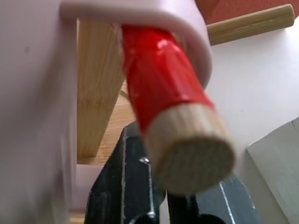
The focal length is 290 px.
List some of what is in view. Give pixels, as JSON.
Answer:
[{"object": "red-tipped peg", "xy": [167, 86]}]

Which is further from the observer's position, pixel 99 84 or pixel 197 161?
pixel 99 84

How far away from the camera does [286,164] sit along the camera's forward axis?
23.2cm

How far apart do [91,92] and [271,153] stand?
6.76 inches

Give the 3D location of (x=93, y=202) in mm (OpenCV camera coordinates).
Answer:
(-12, 19, 63)

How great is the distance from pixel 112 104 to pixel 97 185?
0.254 feet

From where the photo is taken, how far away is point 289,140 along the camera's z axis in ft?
0.738

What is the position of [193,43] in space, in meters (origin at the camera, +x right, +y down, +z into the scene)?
(0.009, -0.014, 0.062)

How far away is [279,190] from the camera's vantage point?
0.245 metres

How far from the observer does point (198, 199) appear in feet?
0.213

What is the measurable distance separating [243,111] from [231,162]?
0.819 feet

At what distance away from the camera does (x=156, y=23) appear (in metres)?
0.057

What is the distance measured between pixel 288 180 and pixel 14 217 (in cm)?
21.2

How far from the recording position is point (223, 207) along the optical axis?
0.213ft

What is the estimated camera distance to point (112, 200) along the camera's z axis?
6.3 cm

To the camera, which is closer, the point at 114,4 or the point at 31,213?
the point at 114,4

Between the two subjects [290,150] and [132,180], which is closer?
[132,180]

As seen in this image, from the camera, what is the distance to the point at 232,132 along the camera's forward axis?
0.270 metres
